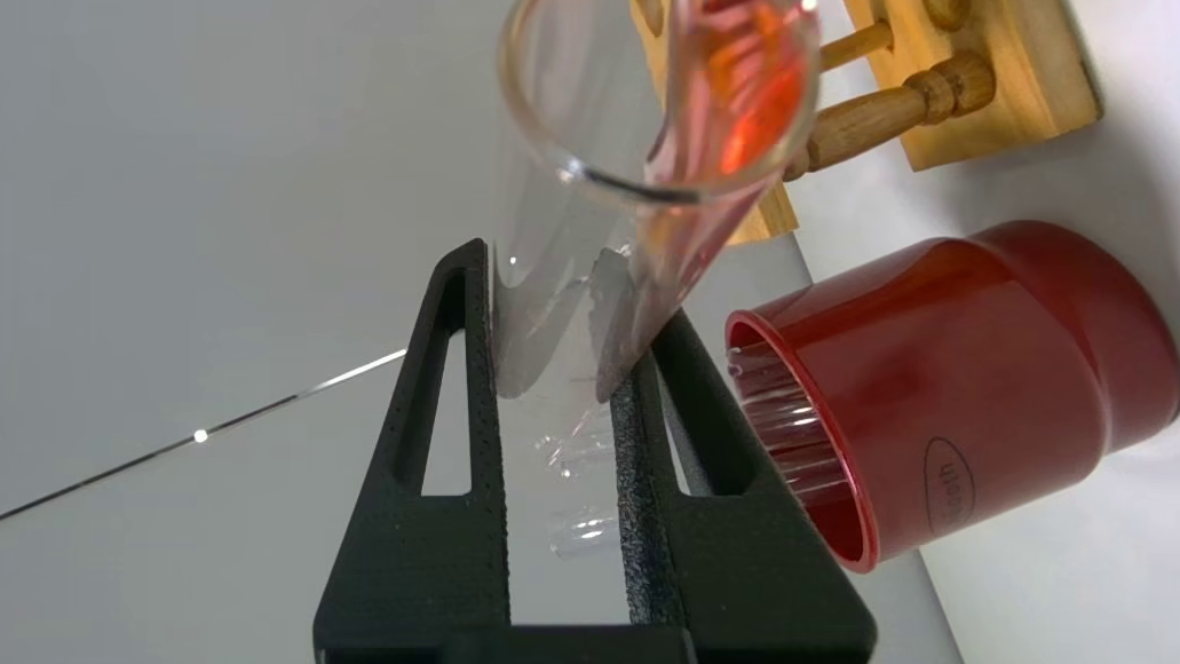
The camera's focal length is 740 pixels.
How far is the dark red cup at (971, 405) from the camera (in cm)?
19.6
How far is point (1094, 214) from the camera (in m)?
0.195
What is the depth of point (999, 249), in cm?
20.4
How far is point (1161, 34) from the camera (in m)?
0.159
